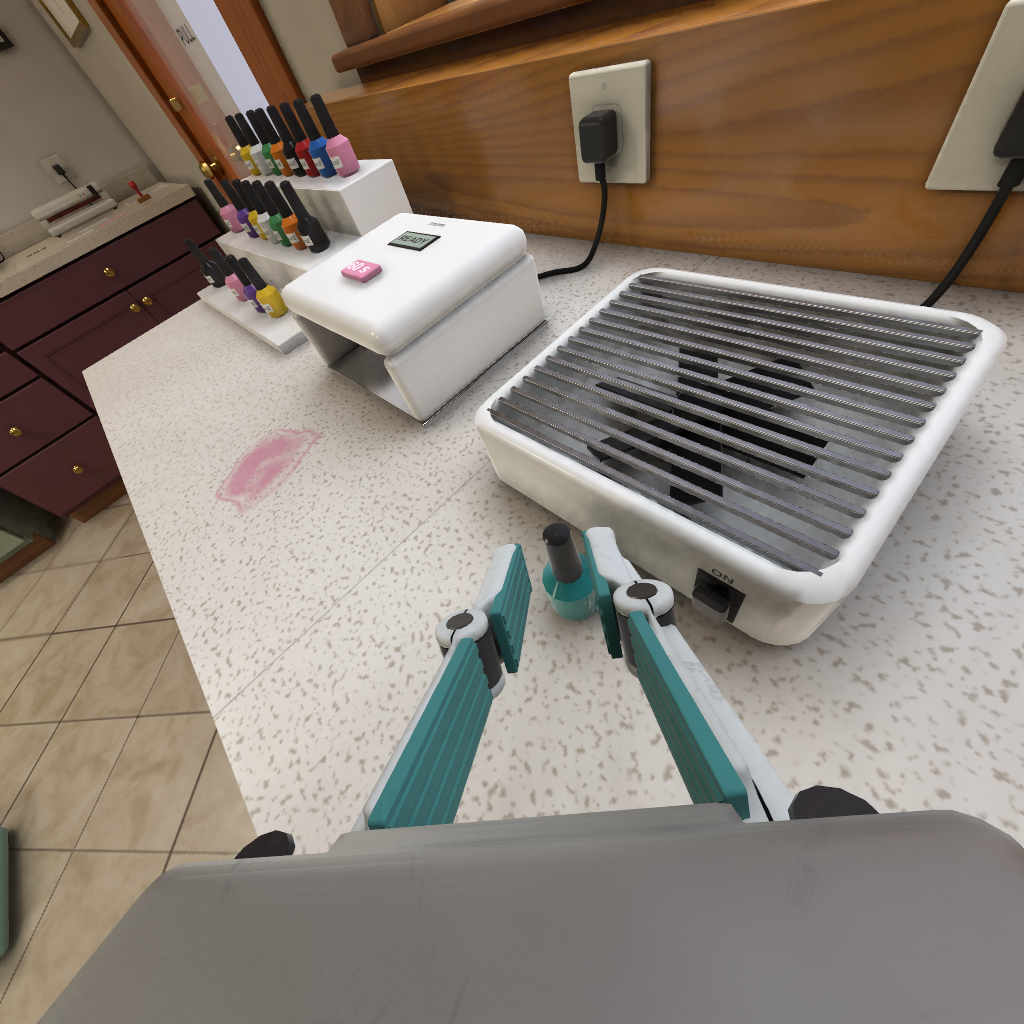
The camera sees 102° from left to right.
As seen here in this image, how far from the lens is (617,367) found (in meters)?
0.261

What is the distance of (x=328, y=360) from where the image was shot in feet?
1.519

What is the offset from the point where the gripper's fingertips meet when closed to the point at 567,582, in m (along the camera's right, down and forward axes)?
(0.010, 0.008, 0.039)

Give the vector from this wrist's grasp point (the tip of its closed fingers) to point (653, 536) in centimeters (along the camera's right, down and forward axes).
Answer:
(5.1, -1.6, 3.1)

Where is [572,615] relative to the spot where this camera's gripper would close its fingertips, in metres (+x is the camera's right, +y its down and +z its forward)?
(0.015, 0.029, 0.056)

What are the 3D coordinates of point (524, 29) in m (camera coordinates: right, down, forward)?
(0.014, -0.546, 0.465)

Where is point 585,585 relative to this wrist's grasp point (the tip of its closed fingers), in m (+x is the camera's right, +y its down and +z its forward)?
(0.019, 0.010, 0.041)

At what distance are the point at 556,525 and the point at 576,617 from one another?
69 mm

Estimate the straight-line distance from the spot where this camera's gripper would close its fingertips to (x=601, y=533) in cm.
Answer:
2.6

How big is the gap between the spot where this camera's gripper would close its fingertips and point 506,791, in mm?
111

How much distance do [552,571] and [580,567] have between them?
0.014 metres

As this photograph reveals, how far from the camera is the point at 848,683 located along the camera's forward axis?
18.6 centimetres

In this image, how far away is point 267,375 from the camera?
0.515 metres

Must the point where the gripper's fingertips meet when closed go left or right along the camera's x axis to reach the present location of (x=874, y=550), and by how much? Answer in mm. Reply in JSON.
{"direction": "right", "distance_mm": 124}

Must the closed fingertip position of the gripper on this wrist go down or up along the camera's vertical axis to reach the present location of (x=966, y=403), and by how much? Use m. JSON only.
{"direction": "up", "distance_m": 0.077}

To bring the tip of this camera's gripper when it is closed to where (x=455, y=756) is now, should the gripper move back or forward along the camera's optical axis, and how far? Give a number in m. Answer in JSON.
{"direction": "back", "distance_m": 0.071}

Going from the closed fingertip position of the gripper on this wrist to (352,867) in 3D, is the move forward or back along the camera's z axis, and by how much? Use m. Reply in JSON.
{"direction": "back", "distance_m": 0.122}

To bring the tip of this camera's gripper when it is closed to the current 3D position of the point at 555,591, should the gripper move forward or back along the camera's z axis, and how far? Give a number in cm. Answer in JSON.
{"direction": "forward", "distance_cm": 4.4}

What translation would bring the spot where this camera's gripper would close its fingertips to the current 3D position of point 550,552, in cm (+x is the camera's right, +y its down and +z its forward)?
(-0.1, -0.9, 2.0)

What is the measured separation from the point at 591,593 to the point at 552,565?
2.9 cm
